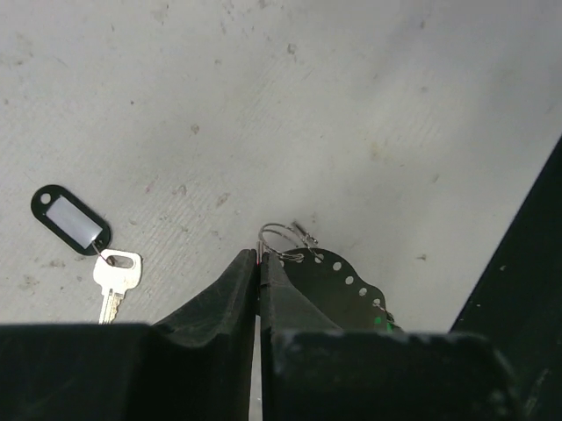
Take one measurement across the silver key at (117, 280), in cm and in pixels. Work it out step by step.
Real size ≈ 3.2 cm
Endpoints: (117, 251), (117, 310)
Apparent size = 310 − 251 = 59 px
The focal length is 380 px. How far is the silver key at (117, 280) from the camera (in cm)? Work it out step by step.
Depth = focal length × real size / apparent size = 380 × 3.2 / 59 = 20.6 cm
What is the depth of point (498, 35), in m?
0.251
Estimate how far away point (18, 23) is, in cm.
21.6
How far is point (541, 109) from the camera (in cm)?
24.9
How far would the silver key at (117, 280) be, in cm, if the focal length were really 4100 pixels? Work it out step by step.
Depth = focal length × real size / apparent size = 4100 × 3.2 / 59 = 222.4 cm
